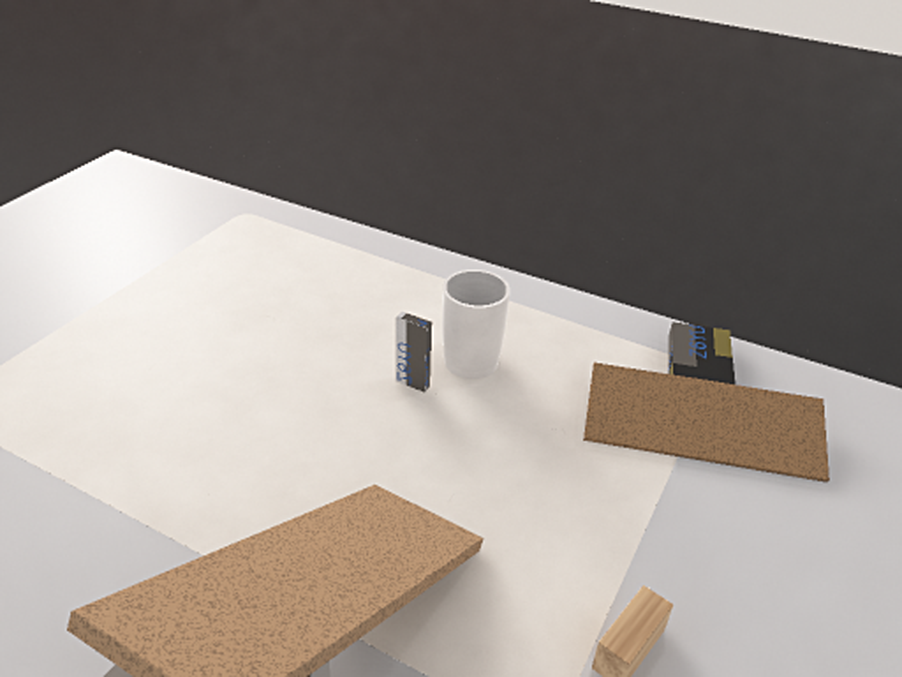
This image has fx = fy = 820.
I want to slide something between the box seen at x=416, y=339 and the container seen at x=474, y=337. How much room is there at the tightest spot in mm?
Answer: 22 millimetres
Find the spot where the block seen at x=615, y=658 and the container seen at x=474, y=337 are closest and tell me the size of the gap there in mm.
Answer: 228 millimetres
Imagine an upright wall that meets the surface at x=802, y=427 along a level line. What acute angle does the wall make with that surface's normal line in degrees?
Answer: 16 degrees
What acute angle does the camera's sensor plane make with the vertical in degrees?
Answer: 38 degrees
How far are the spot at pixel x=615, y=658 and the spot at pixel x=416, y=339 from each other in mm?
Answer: 271 millimetres
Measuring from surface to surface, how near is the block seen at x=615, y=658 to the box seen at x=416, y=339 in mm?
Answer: 234 millimetres
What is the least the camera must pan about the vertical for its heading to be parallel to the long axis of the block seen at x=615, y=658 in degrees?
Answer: 38 degrees
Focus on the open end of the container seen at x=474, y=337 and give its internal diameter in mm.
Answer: 47 millimetres
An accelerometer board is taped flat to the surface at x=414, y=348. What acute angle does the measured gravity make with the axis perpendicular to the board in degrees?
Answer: 90 degrees
